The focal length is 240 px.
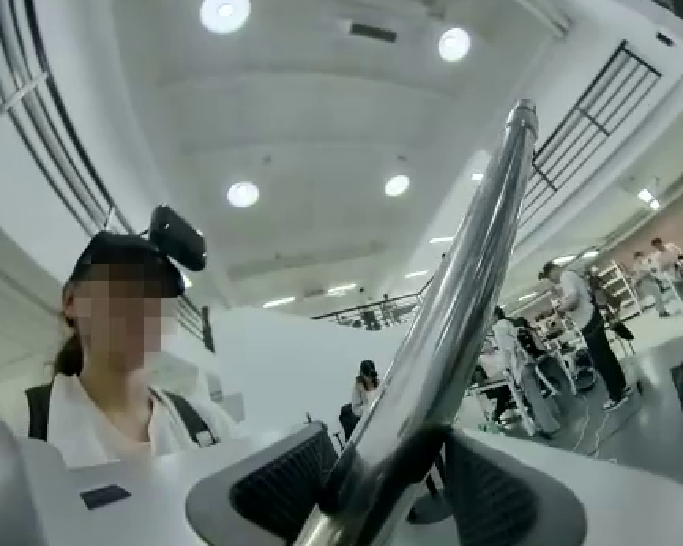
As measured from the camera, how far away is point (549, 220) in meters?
3.325

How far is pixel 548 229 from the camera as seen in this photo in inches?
133.19

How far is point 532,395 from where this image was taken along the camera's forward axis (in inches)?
76.49

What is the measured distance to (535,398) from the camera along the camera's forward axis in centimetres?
189.9
